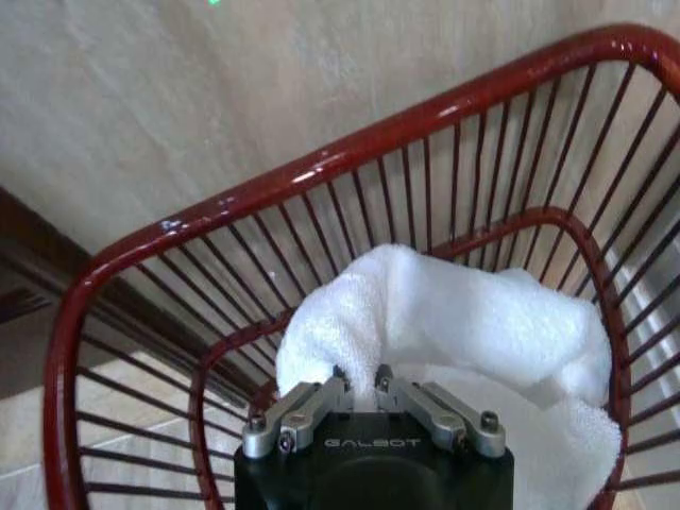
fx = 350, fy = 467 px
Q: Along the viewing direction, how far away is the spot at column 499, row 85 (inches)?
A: 8.7 inches.
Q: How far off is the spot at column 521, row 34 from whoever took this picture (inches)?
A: 8.7 inches.
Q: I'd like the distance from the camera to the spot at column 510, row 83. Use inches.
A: 8.7 inches.
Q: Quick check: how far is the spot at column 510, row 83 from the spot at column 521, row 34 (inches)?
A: 1.0 inches.
